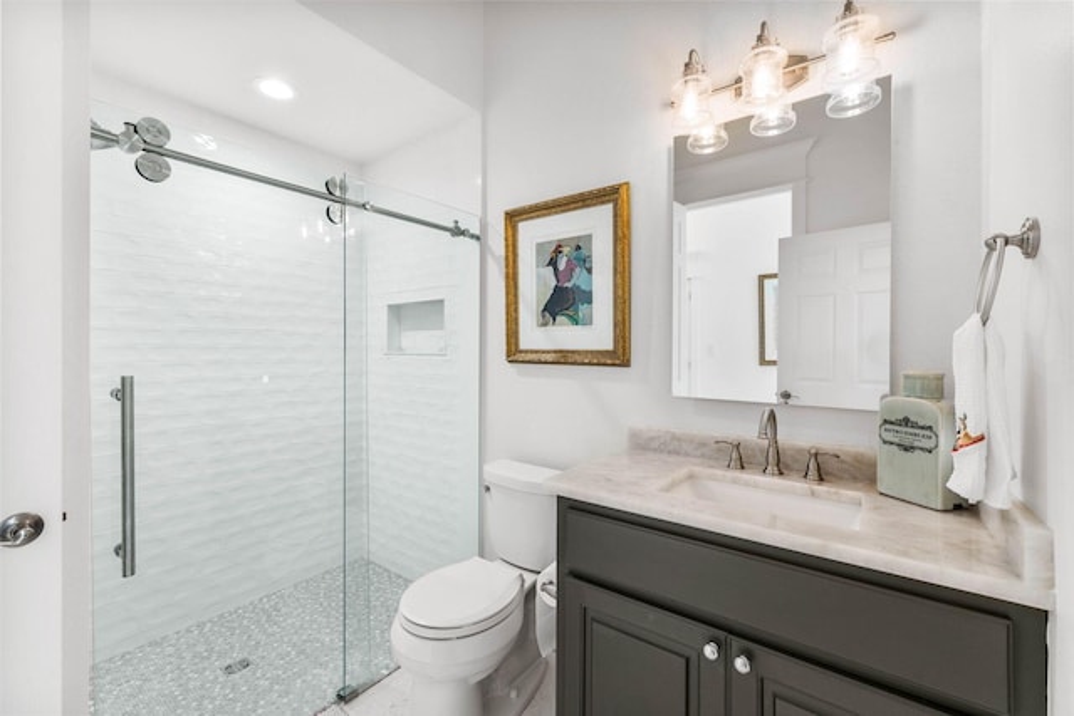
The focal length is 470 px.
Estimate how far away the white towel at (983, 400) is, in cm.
83.9
